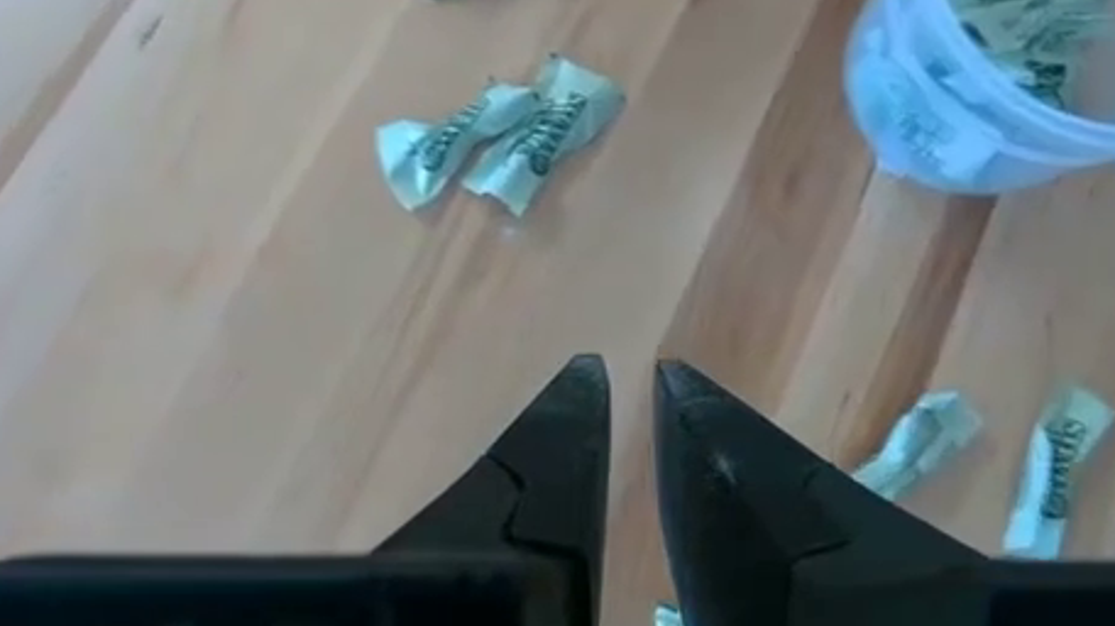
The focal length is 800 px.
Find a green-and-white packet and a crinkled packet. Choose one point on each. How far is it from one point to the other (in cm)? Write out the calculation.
Green-and-white packet: pixel (578, 94), depth ≈ 27.7 cm
Crinkled packet: pixel (421, 150), depth ≈ 27.1 cm
Gap in the image plane ≈ 5.7 cm
Depth gap = 27.7 − 27.1 = 0.6 cm
Total distance = √(gap in the image plane² + depth gap²) = √(5.7² + 0.6²) = 5.7 cm
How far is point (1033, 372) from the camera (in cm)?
26.9
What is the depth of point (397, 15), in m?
0.289
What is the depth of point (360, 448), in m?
0.254
